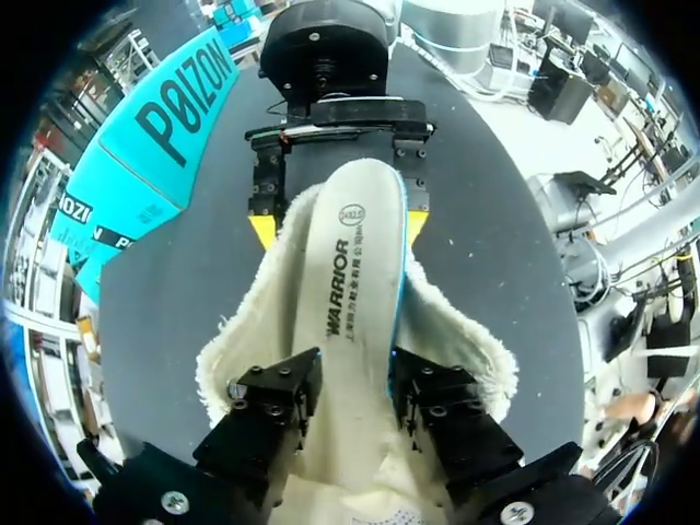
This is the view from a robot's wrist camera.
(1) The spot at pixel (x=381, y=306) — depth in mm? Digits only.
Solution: 104
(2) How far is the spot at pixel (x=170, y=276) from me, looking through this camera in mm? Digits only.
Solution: 185
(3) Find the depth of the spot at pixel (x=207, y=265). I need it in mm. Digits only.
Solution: 184
